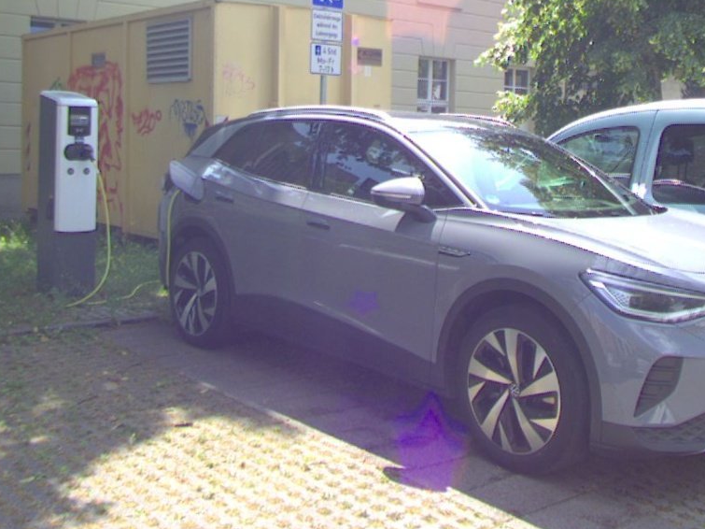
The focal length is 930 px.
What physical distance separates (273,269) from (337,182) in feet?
2.27

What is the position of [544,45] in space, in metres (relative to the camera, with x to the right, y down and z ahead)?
(2.52, -2.75, 11.90)

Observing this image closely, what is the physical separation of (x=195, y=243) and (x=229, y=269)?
348 mm

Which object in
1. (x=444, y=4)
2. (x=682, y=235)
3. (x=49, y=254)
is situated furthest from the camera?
(x=444, y=4)

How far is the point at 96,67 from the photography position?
11394mm

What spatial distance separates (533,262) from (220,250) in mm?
2641

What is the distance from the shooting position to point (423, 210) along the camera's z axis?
473cm

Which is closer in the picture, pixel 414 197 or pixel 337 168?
pixel 414 197

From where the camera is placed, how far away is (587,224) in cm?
430

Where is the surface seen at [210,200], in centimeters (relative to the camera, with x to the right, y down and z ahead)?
(-95, -42, 619)

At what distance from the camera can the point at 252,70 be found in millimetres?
9471

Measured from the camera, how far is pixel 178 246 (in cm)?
658

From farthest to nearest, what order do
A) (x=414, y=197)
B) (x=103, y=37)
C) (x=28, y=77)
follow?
(x=28, y=77), (x=103, y=37), (x=414, y=197)

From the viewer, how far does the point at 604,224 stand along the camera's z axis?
4.41 metres

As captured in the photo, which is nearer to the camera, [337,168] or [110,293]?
[337,168]

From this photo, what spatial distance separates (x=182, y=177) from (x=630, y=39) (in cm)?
635

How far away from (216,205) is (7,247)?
469cm

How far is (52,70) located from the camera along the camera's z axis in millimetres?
12481

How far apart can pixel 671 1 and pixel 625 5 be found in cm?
52

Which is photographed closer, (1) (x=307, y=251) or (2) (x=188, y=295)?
(1) (x=307, y=251)

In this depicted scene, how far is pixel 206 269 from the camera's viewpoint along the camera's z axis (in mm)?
6332

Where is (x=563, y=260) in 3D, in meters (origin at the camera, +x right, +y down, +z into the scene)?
(0.92, -0.02, 4.06)

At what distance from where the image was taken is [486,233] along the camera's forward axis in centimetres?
442
